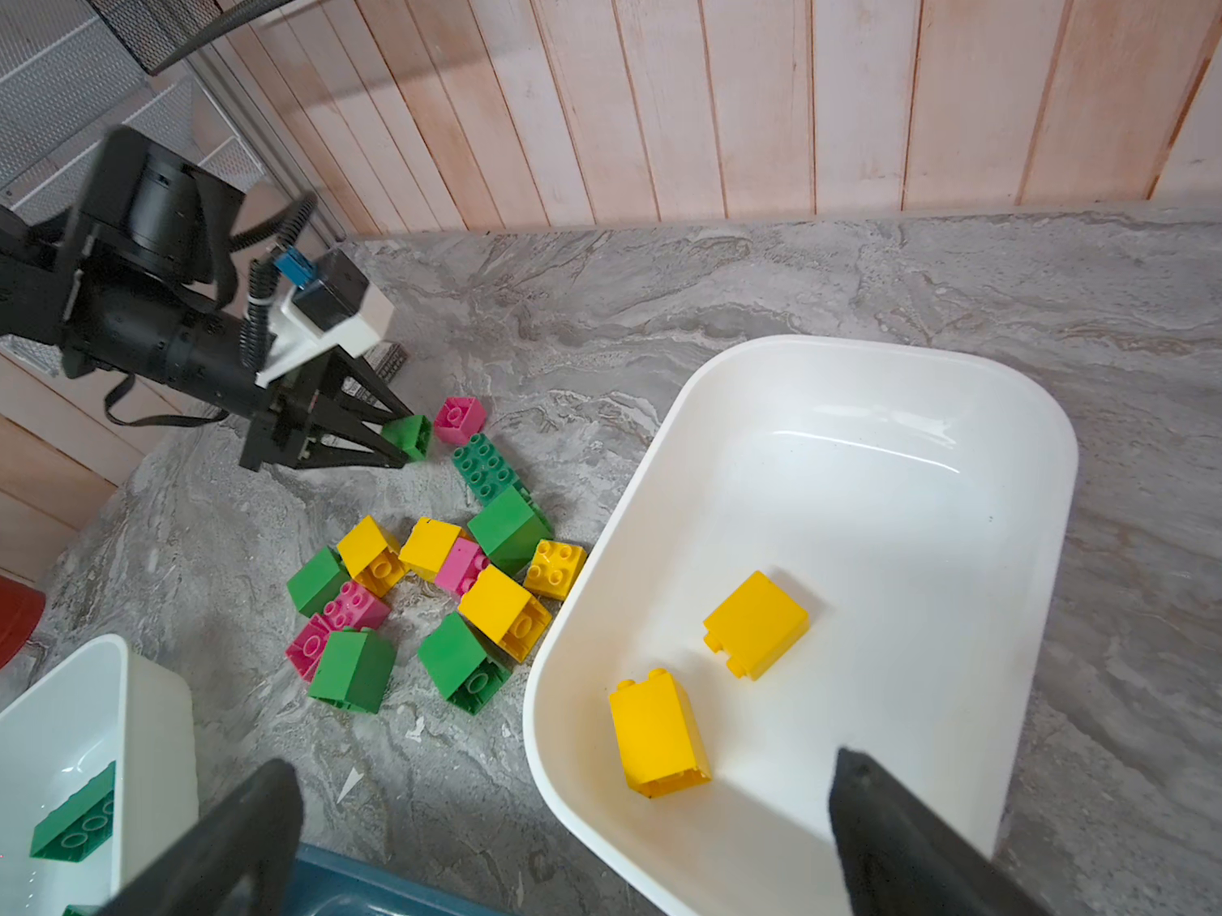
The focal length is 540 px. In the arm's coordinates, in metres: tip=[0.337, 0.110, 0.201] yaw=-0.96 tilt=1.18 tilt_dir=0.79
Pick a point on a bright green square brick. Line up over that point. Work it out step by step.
Bright green square brick: pixel (407, 434)
Where the gripper would land: (719, 873)
Error right in the picture ≈ -0.180 m
Error up in the picture ≈ 0.264 m
Picture right, in the arm's axes = (cos(yaw), sin(yaw)) = (cos(-0.96), sin(-0.96)) = (0.574, -0.819)
Picture up, in the arm's axes = (-sin(yaw), cos(yaw)) = (0.819, 0.574)
Move = error right * picture right + error up * picture up = -0.180 * (0.574, -0.819) + 0.264 * (0.819, 0.574) = (0.113, 0.299) m
New position = tip + move = (0.337, 0.110) + (0.113, 0.299) = (0.450, 0.409) m
Distance to move = sqrt(0.113^2 + 0.299^2) = 0.320 m
Already lined up (within 0.02 m)? 0.320 >= 0.02, so no
